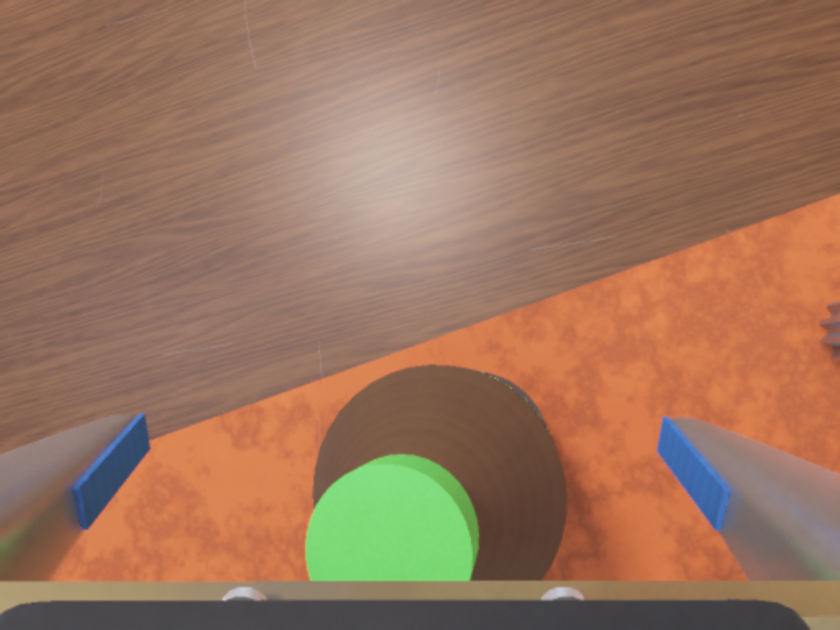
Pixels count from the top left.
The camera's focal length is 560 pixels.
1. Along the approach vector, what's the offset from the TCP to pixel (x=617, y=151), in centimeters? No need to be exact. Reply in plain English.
Along the gripper's pointing direction, pixel (x=617, y=151) lies ahead of the fingertips by 18 centimeters.
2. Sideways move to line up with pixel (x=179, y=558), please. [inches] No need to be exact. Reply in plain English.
With respect to the gripper tips, the lateral displacement of pixel (x=179, y=558) is 5 inches to the left.
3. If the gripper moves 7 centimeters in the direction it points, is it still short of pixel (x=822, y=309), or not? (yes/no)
Yes.
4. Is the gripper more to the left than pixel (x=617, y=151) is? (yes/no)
Yes.
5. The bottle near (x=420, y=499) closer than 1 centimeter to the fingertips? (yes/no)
No.
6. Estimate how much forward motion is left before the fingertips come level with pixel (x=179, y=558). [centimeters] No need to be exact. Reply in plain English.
Ignoring sideways offset, pixel (x=179, y=558) is ahead of the fingertips along the gripper's pointing direction by 13 centimeters.
